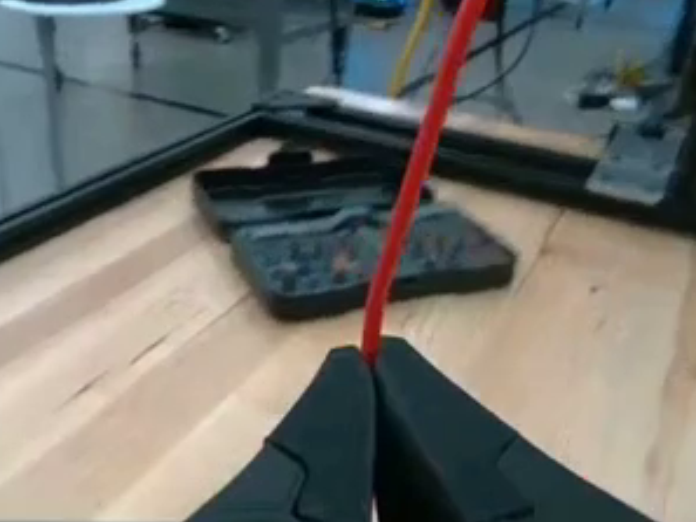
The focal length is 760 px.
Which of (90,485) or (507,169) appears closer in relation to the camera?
(90,485)

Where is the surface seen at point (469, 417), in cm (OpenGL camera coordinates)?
(1.3, -1.7, -8.1)

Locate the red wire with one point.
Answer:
(441, 106)

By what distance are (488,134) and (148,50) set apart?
3.417 metres

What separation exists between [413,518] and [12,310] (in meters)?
0.370

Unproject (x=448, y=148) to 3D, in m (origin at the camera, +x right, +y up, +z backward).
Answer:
(0.083, 0.095, -0.649)

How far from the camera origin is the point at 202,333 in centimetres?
39.5

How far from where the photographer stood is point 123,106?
304.4 centimetres

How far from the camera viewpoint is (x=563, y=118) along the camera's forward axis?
10.400 feet

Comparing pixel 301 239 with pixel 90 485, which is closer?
pixel 90 485

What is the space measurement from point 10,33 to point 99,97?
3.609ft

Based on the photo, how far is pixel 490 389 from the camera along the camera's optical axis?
1.230 ft

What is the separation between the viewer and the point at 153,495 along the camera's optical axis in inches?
11.56

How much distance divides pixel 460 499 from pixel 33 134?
292.6 cm

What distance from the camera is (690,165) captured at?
54.7 centimetres

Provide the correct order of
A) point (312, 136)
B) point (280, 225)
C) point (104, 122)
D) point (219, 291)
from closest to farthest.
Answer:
point (219, 291) < point (280, 225) < point (312, 136) < point (104, 122)

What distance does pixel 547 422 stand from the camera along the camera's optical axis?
0.357m

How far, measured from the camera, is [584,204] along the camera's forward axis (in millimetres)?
572
